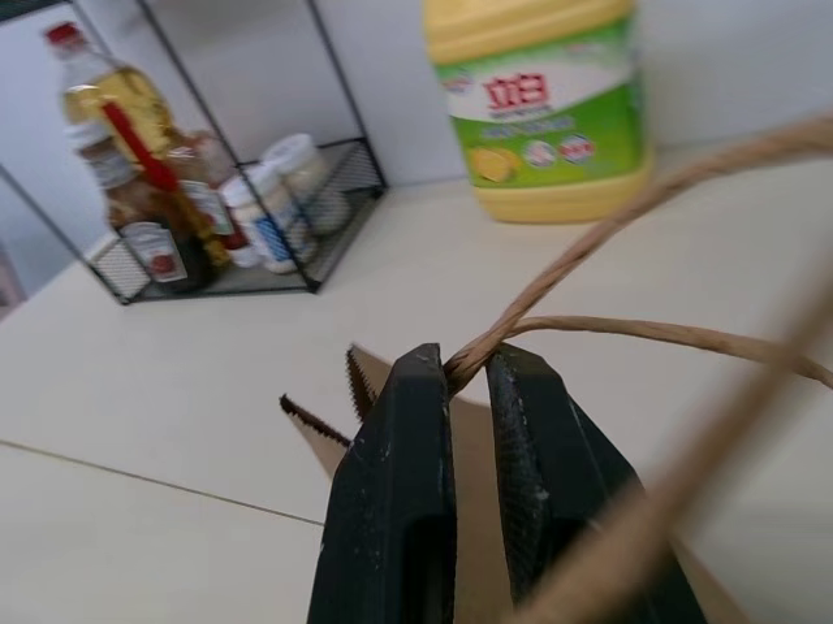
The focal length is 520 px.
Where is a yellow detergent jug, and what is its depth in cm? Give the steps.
Pixel: (539, 77)
Endpoints: (451, 116), (641, 95)
Size in the image = √((641 - 451)² + (116 - 95)²) = 191 px
True size ≈ 14.0 cm
Depth = focal length · true size / size in the image = 520 · 14.0 / 191 = 38.1 cm
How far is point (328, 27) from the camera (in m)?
0.508
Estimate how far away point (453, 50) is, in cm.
37.6
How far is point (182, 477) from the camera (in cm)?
35.9
